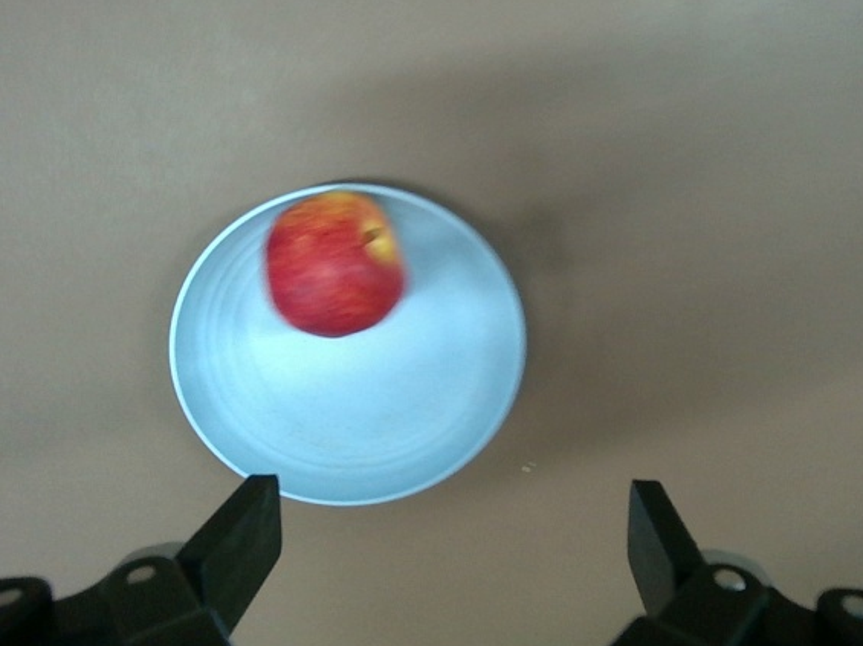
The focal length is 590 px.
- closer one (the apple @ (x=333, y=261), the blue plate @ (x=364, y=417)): the apple
